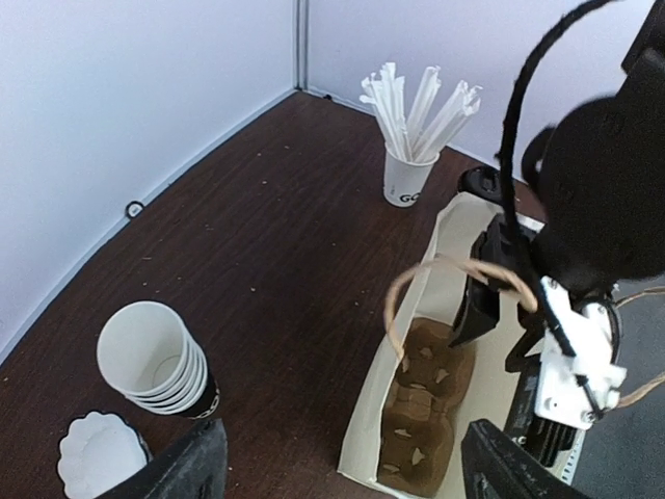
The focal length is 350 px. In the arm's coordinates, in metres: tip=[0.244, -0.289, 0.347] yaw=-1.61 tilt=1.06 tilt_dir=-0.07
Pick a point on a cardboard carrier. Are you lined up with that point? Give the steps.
Cardboard carrier: at (447, 400)
Where the gripper would land if lowered vertically: (331, 474)
Offset right in the picture ≈ 0.146 m
Offset up in the picture ≈ 0.088 m
Picture right, in the arm's axes = (cos(yaw), sin(yaw)) = (cos(-1.61), sin(-1.61)) = (-0.039, -0.999)
Picture up, in the arm's axes = (-sin(yaw), cos(yaw)) = (0.999, -0.039)
Move = offset right × picture right + offset up × picture up = 0.146 × (-0.039, -0.999) + 0.088 × (0.999, -0.039) = (0.082, -0.149) m
Target = tip + move = (0.244, -0.289) + (0.082, -0.149) = (0.326, -0.438) m
Length of the move = √(0.082² + (-0.149)²) = 0.170 m
Lined up (within 0.02 m)? 0.170 ≥ 0.02, so no
